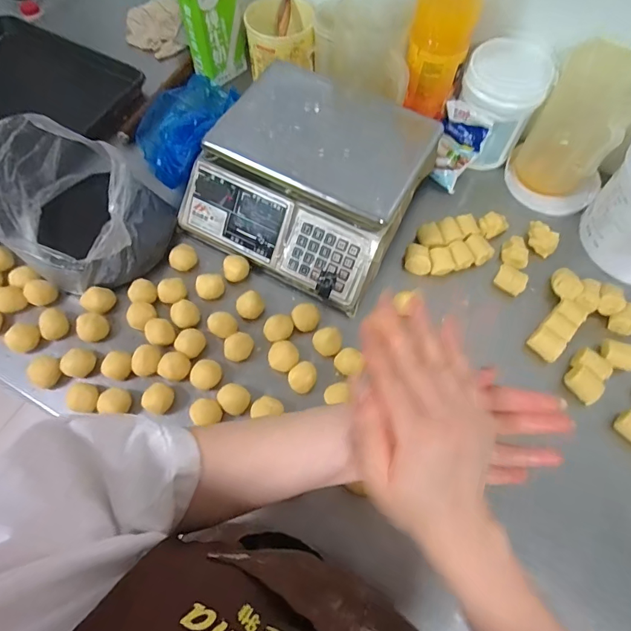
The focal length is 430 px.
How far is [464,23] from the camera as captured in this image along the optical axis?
626mm

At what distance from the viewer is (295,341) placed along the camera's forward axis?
2.175ft

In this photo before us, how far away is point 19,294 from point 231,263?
1.062 ft

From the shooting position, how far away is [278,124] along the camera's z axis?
2.225ft

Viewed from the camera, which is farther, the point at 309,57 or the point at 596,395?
the point at 309,57

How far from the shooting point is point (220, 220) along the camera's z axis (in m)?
0.69

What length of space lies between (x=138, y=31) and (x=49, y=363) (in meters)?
0.80

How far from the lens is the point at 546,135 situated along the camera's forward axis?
0.70 m

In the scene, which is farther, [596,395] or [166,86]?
[166,86]

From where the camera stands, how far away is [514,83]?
2.254ft

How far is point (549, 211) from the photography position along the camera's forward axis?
2.527 ft

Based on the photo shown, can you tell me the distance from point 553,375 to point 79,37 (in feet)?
3.96

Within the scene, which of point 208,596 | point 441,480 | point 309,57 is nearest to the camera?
point 208,596

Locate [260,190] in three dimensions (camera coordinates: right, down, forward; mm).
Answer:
(-85, -193, 661)

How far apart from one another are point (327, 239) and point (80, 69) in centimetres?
74.3

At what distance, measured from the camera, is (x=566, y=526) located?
60.0 centimetres

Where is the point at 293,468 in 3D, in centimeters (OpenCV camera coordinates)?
(-1.6, 11.5, 32.2)

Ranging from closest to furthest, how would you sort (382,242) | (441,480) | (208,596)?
1. (208,596)
2. (441,480)
3. (382,242)

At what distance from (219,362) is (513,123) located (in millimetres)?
619

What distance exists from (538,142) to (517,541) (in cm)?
62.9

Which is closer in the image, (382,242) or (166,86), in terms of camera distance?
(382,242)

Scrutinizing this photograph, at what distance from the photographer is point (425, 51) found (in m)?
0.67

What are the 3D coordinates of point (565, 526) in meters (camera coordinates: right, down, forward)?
(0.349, 0.294, 0.601)
